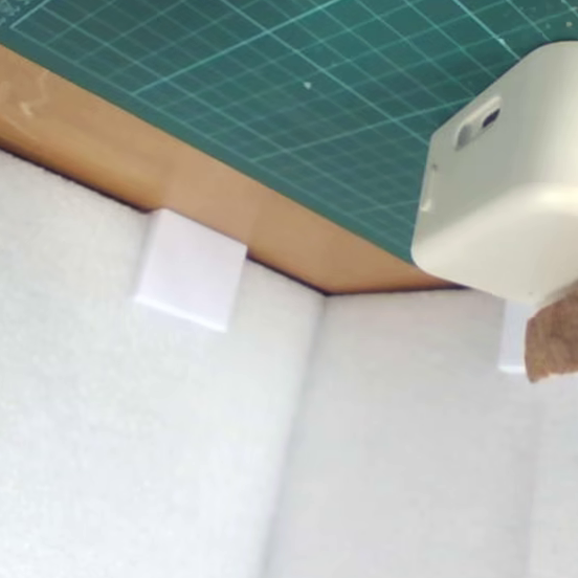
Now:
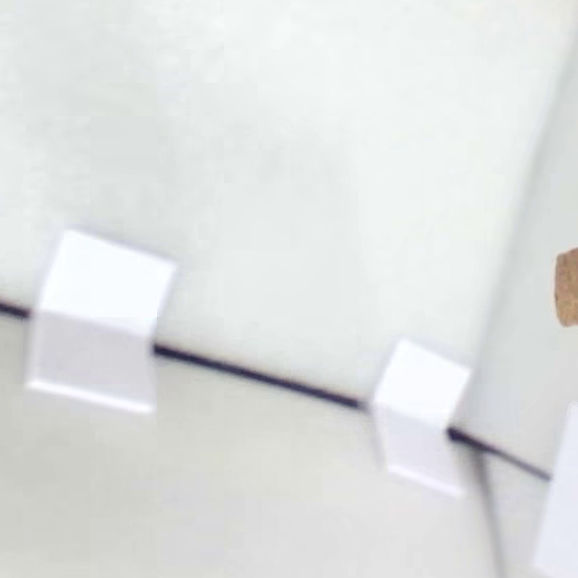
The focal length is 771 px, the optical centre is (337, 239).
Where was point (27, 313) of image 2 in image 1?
out of view
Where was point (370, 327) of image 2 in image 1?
out of view
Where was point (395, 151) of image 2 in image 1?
out of view
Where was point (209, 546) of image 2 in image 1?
out of view
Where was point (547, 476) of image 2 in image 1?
out of view
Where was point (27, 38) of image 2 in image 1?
out of view
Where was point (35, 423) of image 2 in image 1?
out of view
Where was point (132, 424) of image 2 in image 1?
out of view
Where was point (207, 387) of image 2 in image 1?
out of view
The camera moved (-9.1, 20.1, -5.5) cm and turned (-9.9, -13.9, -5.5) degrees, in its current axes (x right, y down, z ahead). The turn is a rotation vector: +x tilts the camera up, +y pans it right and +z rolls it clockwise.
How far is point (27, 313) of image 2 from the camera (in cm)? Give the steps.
Match in image 1: out of view, so can't triangulate
Estimated depth: about 44.5 cm
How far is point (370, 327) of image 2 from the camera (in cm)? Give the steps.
Match in image 1: out of view, so can't triangulate
Estimated depth: about 59.3 cm
